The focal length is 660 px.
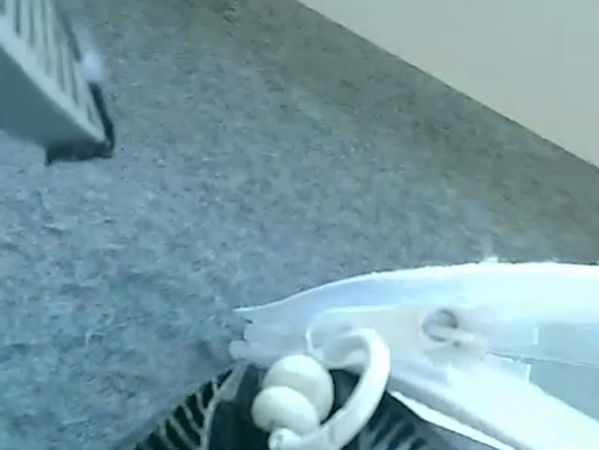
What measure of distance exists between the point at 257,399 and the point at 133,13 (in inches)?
15.18

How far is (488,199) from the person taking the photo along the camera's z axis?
426mm

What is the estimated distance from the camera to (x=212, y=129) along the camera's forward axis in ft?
1.29

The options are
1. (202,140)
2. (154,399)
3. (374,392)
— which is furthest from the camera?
(202,140)

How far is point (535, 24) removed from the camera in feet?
1.51

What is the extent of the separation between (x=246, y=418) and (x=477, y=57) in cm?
43.1

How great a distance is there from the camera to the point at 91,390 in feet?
0.87

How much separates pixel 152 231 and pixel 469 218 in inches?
7.71

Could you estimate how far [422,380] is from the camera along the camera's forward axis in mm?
116

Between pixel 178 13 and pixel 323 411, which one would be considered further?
pixel 178 13

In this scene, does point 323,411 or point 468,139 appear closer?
point 323,411

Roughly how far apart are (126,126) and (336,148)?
0.13 metres

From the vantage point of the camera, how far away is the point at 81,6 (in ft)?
1.42

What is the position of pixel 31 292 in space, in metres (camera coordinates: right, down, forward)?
(-0.115, 0.029, 0.288)

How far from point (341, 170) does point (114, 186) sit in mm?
135

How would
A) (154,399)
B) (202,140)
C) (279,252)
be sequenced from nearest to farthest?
(154,399), (279,252), (202,140)

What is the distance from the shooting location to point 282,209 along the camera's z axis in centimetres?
36.6

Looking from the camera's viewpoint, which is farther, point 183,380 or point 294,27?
point 294,27

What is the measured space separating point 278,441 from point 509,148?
40.6 cm

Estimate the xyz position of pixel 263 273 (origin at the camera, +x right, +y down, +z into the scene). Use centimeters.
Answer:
(-1.8, 2.5, 33.1)

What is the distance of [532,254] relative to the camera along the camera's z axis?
0.40 meters

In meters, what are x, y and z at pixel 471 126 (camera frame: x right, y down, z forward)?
(0.125, -0.071, 0.477)

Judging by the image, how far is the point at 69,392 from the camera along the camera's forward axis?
10.36 inches
